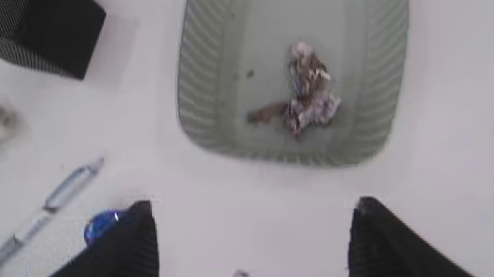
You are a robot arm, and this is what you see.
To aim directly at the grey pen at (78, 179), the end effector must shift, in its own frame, down.
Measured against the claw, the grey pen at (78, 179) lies left.
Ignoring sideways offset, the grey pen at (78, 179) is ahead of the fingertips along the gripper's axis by 24cm.
